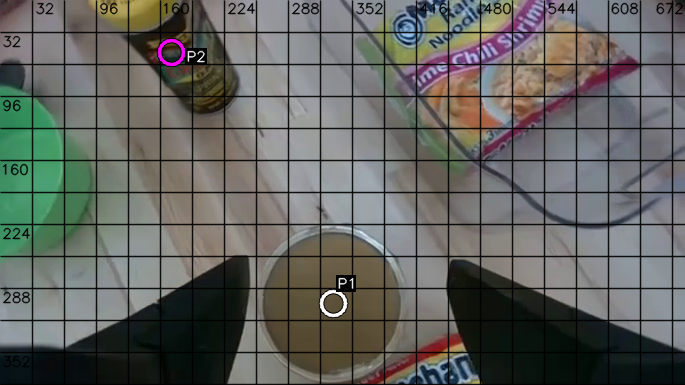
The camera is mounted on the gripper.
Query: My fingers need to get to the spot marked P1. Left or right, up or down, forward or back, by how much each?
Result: Left: 0 centimetres, then down: 3 centimetres, then forward: 3 centimetres
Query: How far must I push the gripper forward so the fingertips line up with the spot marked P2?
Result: Roughly 13 centimetres
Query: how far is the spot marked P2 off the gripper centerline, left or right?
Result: Left: 9 centimetres
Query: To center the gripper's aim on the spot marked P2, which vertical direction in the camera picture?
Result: Up
